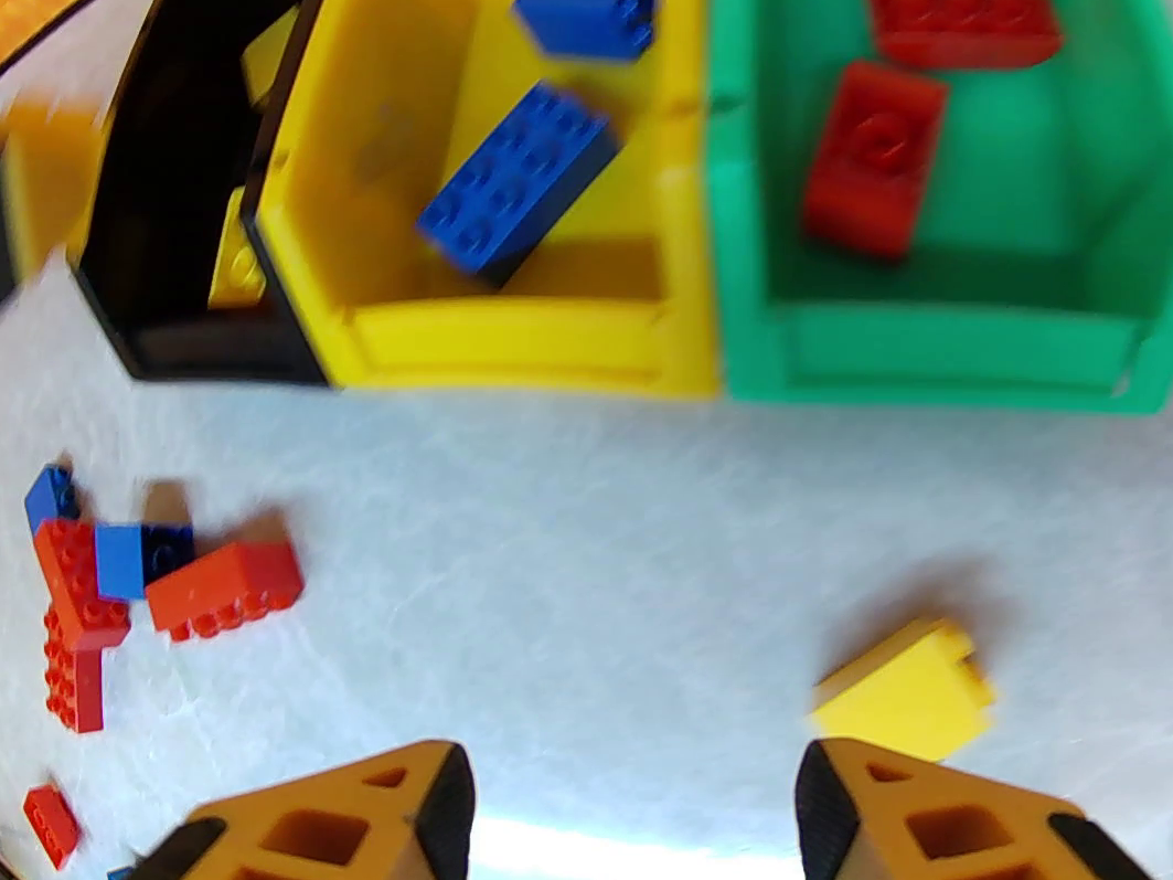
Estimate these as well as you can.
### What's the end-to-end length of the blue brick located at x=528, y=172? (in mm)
~63mm

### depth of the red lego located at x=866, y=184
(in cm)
~19cm

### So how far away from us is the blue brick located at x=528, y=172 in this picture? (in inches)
~9in

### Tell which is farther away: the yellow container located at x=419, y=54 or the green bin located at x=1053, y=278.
the yellow container

